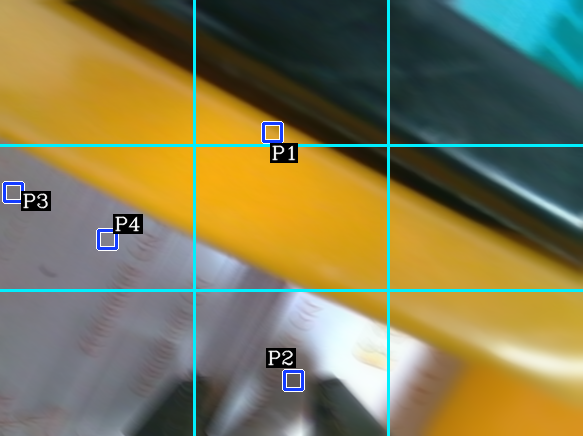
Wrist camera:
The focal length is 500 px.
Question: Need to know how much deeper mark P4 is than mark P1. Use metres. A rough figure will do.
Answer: My estimate is 0.05 m.

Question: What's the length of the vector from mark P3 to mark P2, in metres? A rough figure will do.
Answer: Close to 0.06 m.

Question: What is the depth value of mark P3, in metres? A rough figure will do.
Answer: Looks like 0.08 m.

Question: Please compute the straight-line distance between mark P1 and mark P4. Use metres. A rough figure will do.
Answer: Looks like 0.06 m.

